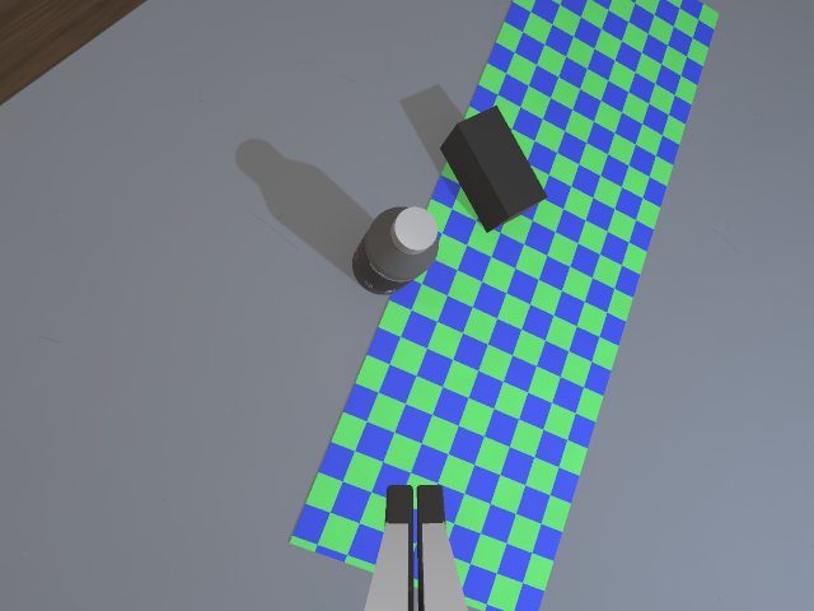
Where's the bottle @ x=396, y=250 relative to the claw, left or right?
Left

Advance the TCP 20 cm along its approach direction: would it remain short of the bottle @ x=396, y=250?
Yes

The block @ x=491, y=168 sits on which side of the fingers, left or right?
Right

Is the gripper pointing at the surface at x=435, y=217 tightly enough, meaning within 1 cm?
No

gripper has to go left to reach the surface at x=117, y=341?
Yes

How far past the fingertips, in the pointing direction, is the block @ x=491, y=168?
0.381 m

